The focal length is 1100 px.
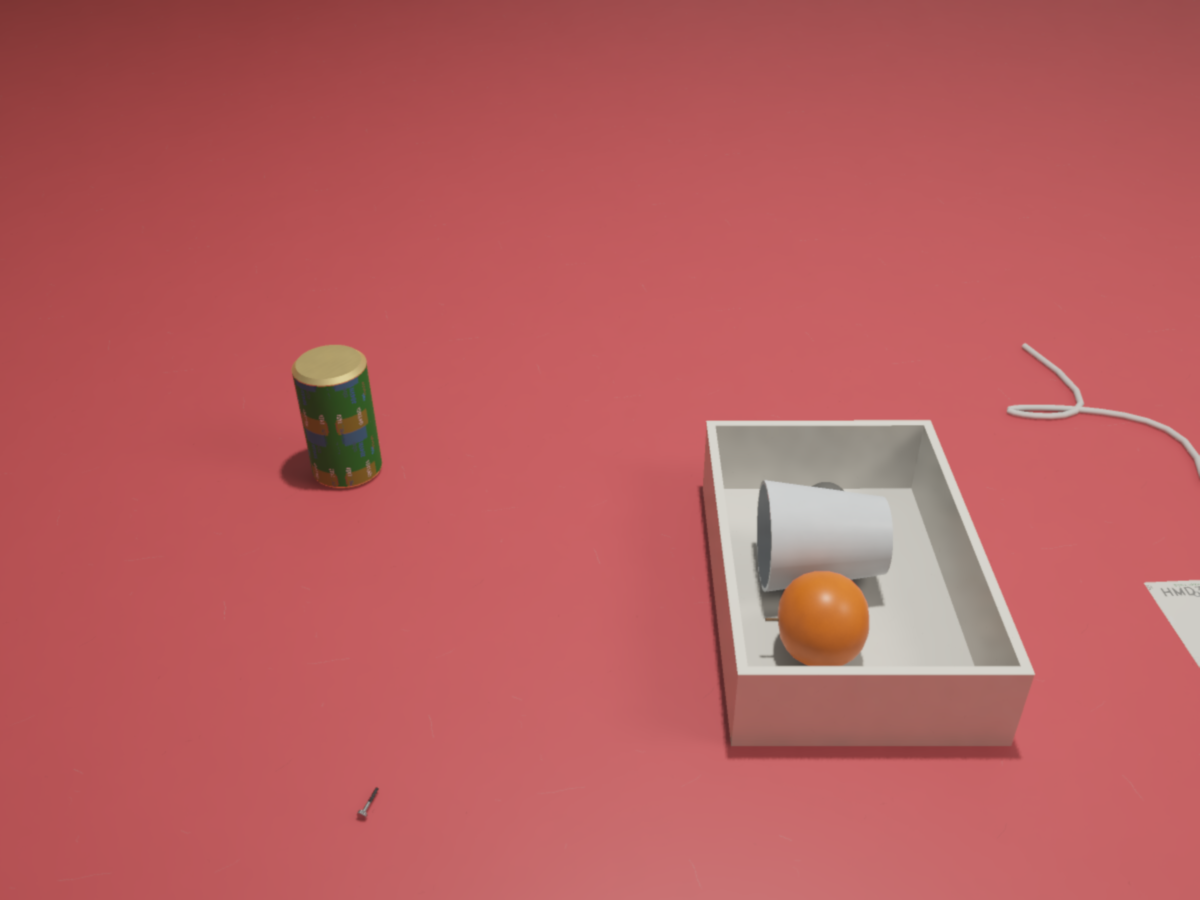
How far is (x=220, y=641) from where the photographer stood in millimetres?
874

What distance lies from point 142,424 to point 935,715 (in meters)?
0.81

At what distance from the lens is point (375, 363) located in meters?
1.21

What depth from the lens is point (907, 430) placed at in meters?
0.98

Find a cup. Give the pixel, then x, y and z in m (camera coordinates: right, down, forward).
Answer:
(820,533), at (0.172, 0.065, 0.858)

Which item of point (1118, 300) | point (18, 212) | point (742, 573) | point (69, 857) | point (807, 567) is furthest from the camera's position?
point (18, 212)

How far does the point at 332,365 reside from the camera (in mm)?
977

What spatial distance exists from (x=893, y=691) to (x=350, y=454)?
0.53 metres

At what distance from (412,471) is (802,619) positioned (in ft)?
1.39

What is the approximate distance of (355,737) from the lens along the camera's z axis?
0.80 metres

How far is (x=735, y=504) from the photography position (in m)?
1.00

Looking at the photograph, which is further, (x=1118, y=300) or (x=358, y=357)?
(x=1118, y=300)

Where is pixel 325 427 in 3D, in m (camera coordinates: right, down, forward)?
(-0.246, -0.020, 0.985)

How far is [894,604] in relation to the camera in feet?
2.94

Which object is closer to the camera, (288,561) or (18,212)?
(288,561)

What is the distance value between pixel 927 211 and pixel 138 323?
103.7 cm

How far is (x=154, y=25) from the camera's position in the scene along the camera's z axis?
229.7cm

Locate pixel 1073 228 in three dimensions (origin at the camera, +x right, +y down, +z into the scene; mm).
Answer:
(635, -297, 1472)
